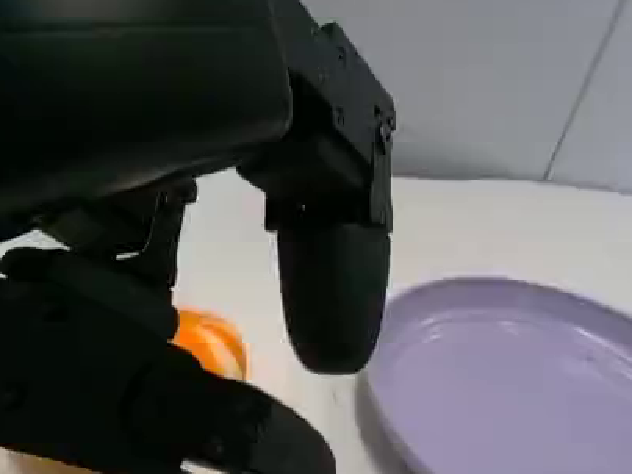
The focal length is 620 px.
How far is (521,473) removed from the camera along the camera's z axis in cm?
26.5

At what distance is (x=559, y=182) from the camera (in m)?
0.62

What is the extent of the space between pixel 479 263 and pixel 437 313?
0.313 ft

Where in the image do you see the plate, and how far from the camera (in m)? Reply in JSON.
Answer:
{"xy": [576, 435], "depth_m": 0.292}

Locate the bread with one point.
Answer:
(208, 343)

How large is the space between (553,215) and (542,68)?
132 mm

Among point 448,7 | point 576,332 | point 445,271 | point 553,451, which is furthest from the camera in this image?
point 448,7

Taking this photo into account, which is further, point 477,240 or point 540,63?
point 540,63

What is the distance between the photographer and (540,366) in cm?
33.5

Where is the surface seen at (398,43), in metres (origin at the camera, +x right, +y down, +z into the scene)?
(0.069, -0.164, 0.541)

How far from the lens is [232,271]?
36.6cm

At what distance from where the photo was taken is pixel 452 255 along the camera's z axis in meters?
0.44

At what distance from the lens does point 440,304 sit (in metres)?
0.36

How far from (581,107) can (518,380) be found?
350mm

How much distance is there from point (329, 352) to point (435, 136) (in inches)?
18.83

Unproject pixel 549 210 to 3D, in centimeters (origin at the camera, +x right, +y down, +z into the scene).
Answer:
(20.4, -2.3, 54.8)

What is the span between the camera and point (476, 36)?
54.4 centimetres

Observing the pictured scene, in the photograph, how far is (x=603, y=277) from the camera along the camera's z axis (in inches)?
17.80

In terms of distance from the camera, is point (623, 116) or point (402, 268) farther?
point (623, 116)
